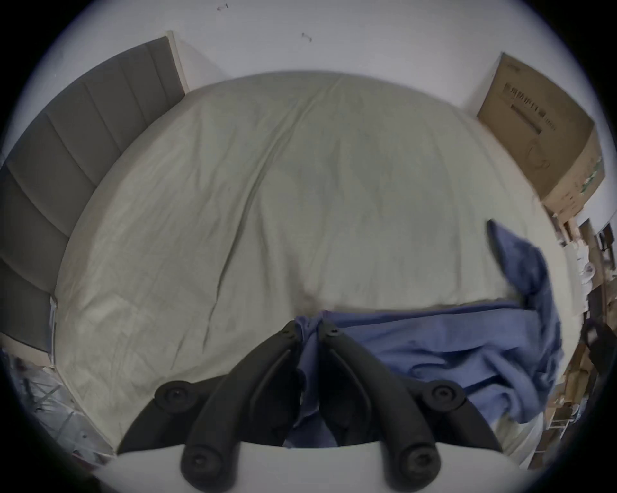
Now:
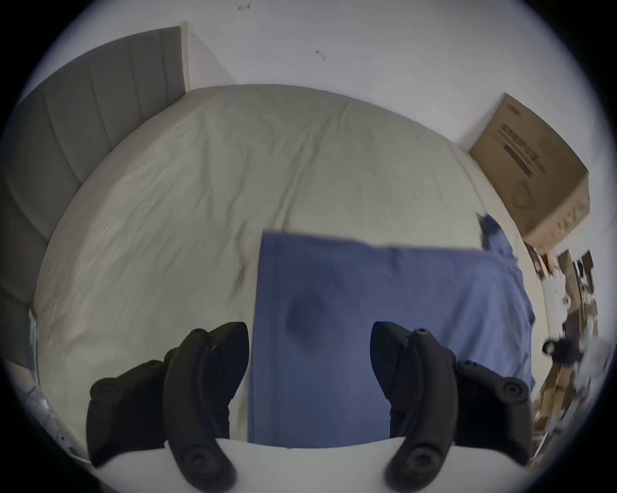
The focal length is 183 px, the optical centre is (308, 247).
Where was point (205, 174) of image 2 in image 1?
[196, 153]
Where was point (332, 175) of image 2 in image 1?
[311, 135]
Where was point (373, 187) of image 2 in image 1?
[355, 141]
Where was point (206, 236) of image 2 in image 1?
[192, 199]
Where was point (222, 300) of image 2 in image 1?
[198, 247]
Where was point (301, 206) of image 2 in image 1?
[276, 163]
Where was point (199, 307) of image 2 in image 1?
[180, 255]
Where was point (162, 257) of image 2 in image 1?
[157, 222]
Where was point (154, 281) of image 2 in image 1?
[149, 241]
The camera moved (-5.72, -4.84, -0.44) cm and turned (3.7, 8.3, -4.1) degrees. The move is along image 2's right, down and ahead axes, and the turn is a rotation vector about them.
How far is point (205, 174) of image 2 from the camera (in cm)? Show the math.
Match in image 1: (196, 153)
Lens distortion: too large to triangulate
Depth by eye ≈ 22.9 cm
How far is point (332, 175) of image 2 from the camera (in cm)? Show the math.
Match in image 1: (311, 135)
Lens distortion: too large to triangulate
Depth by eye ≈ 26.7 cm
